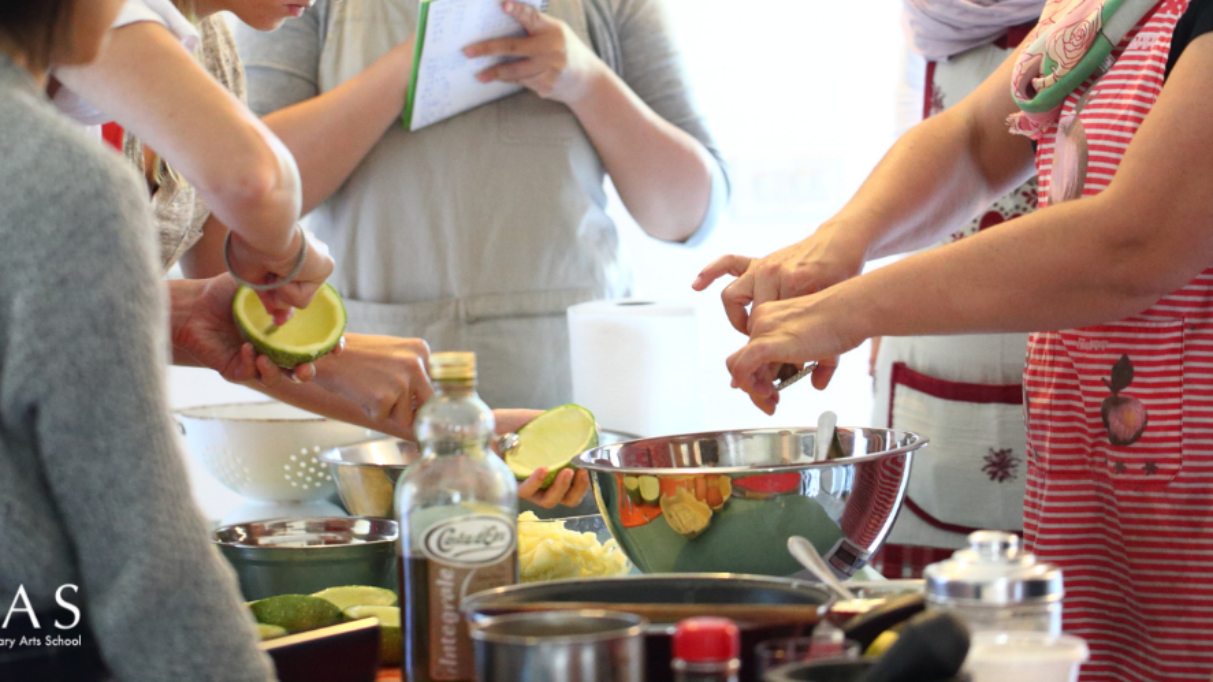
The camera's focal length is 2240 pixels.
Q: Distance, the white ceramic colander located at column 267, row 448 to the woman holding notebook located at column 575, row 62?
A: Looks like 0.63 metres.
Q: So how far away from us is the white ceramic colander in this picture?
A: That's 2.32 metres.
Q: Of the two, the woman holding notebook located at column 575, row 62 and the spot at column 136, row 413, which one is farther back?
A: The woman holding notebook located at column 575, row 62 is further away.
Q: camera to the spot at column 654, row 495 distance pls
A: 1.79 metres.
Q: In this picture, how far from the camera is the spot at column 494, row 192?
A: Maybe 2.74 metres.
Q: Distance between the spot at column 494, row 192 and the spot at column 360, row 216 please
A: About 0.17 metres.
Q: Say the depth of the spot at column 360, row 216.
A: I'd estimate 2.74 metres.
